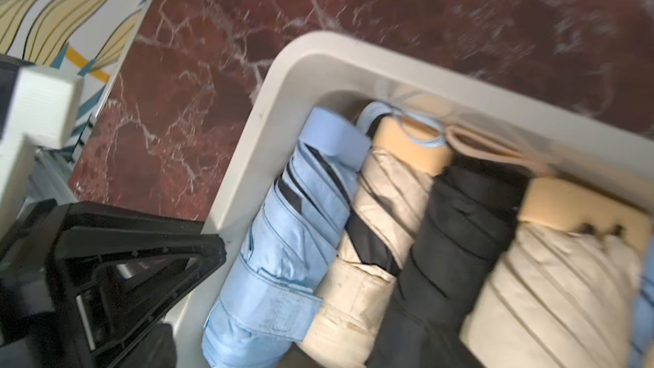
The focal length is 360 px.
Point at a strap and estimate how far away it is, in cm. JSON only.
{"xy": [273, 306], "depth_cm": 21.2}
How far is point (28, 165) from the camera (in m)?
0.162
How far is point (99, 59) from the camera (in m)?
0.553
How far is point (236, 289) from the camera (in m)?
0.213
